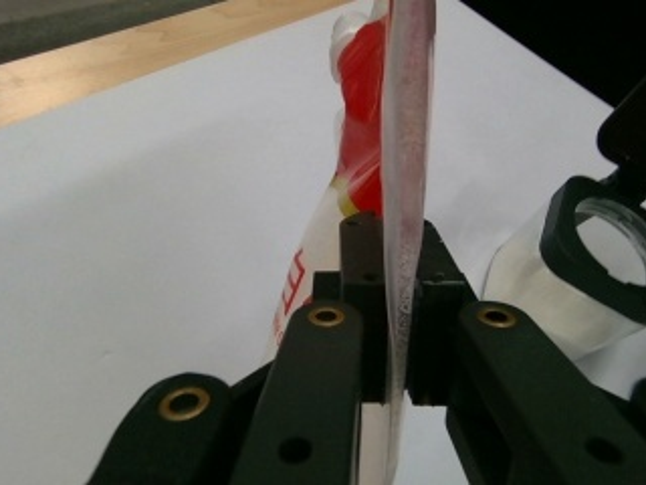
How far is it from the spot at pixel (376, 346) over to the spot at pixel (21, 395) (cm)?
19.3 centimeters
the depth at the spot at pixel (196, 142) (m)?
0.305 meters
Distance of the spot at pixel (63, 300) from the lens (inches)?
9.0 inches
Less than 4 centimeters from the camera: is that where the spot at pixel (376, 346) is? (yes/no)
no
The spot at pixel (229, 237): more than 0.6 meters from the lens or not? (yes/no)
no
